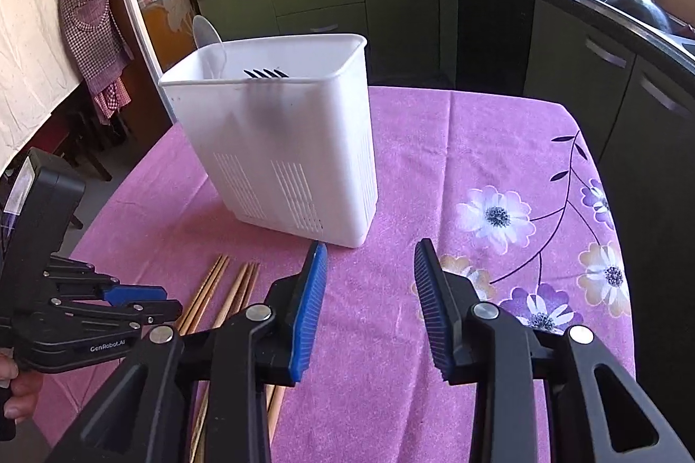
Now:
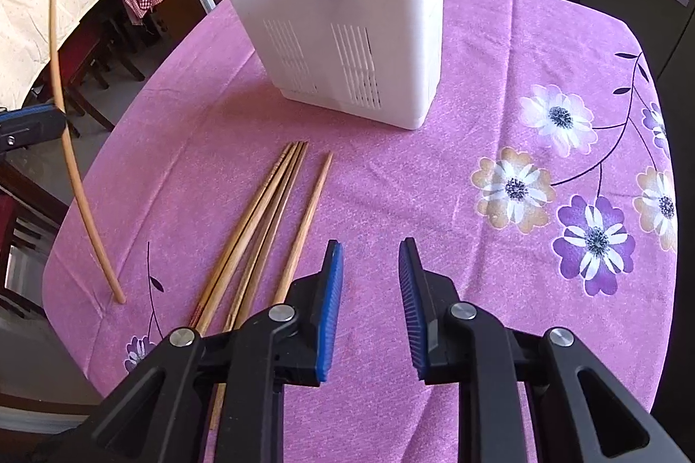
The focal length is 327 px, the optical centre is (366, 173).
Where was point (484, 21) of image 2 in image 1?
[422, 132]
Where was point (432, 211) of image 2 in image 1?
[377, 321]
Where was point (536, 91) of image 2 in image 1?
[472, 195]
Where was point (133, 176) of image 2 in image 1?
hidden
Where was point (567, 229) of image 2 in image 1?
hidden
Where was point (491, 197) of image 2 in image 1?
hidden
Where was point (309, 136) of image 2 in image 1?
[262, 257]
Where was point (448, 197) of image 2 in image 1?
[391, 307]
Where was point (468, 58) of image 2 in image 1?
[407, 172]
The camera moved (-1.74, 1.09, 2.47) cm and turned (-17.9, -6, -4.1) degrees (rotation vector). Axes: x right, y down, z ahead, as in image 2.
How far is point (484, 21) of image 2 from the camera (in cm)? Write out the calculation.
Match in image 1: (422, 132)
Lens distortion: too large to triangulate
Depth ≈ 30.5 cm
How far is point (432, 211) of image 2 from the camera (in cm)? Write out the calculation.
Match in image 1: (377, 321)
Lens distortion: too large to triangulate
Depth ≈ 21.4 cm
